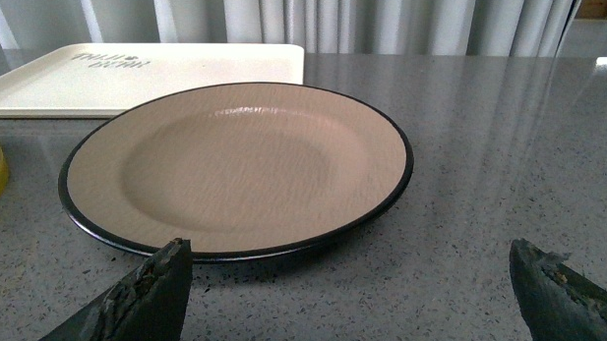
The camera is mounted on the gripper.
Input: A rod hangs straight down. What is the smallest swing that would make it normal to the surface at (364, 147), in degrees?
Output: 31
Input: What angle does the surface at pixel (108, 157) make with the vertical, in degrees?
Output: 62
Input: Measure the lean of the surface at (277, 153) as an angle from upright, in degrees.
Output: 79
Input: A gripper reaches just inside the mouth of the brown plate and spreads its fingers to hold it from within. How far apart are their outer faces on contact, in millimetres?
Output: 205
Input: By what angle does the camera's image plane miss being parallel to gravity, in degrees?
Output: 31
